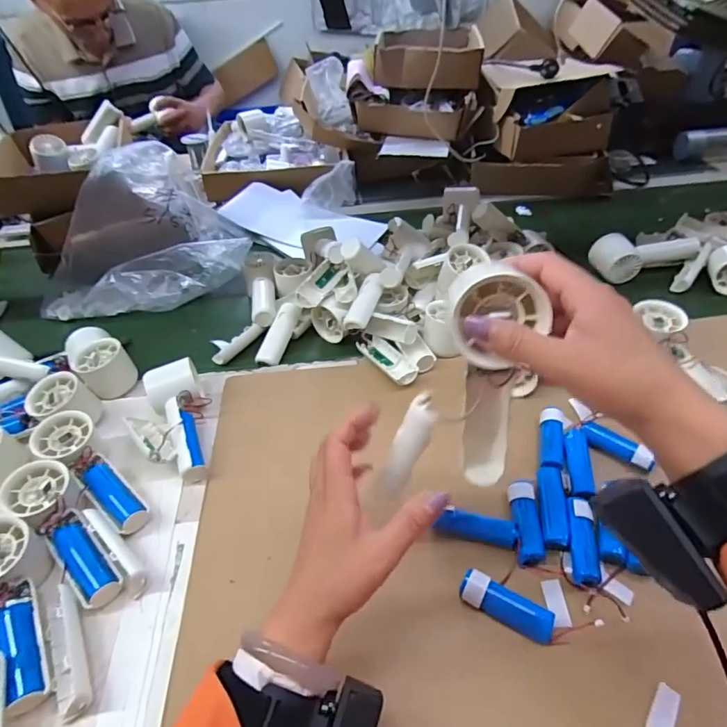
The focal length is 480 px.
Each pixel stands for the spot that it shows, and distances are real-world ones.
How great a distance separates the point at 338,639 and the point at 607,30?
1137 millimetres

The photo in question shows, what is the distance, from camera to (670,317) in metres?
0.56

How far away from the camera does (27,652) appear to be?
14.49 inches

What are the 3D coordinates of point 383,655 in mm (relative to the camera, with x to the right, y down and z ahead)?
(16, 230, 378)

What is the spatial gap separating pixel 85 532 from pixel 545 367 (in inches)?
16.71

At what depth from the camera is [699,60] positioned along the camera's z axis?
0.97 metres

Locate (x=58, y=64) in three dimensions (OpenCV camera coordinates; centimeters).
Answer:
(-80.1, -78.4, 125.9)

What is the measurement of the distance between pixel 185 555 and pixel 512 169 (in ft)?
2.84

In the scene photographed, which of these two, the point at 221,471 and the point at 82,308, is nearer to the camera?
the point at 221,471

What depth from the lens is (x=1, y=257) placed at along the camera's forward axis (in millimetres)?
890

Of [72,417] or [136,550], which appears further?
[72,417]

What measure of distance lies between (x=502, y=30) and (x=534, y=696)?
8.857 feet

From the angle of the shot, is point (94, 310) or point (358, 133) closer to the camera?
point (94, 310)

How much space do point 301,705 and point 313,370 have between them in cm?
37.8

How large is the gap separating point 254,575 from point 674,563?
320mm

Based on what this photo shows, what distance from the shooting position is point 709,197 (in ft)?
2.88

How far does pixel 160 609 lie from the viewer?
41.1 centimetres

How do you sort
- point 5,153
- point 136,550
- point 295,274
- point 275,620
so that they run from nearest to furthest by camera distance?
point 275,620 < point 136,550 < point 295,274 < point 5,153

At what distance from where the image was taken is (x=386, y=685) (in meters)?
0.37

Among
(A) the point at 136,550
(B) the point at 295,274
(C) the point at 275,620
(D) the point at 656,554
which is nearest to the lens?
(D) the point at 656,554

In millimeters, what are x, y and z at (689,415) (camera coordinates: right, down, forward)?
(167, 26, 245)

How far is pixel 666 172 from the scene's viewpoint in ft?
3.25

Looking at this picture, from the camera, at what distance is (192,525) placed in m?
0.47
